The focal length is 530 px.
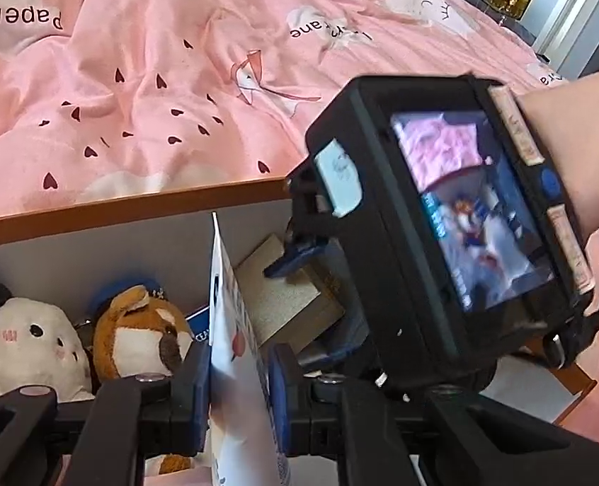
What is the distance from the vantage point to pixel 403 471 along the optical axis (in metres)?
0.071

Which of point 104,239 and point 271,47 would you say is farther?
point 271,47

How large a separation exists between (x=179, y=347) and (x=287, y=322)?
0.274ft

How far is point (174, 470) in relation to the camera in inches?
8.26

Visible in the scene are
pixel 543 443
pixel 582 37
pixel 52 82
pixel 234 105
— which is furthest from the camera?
pixel 582 37

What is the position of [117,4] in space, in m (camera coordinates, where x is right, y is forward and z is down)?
(-0.197, 0.519, -0.266)

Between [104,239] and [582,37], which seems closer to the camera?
[104,239]

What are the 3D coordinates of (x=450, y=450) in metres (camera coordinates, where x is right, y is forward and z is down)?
(0.026, 0.082, 0.035)

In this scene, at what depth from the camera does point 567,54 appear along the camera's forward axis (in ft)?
6.322

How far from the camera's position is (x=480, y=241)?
0.453 ft

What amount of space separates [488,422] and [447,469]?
0.012 m

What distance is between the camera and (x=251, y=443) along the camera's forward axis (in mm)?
132

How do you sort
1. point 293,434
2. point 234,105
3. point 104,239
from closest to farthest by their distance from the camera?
point 293,434, point 104,239, point 234,105

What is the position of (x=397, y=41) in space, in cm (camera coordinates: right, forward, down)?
(16.0, 78.0, -31.5)

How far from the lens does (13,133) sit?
0.358m

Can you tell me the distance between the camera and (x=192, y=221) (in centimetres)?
30.4

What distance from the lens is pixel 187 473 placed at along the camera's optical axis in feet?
0.679

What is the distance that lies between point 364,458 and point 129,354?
0.666 ft

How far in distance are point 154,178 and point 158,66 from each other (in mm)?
168

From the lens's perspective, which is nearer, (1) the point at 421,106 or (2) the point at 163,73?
(1) the point at 421,106

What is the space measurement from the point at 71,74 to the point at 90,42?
0.045 meters

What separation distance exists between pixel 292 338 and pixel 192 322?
6.6cm

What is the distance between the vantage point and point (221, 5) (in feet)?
2.173
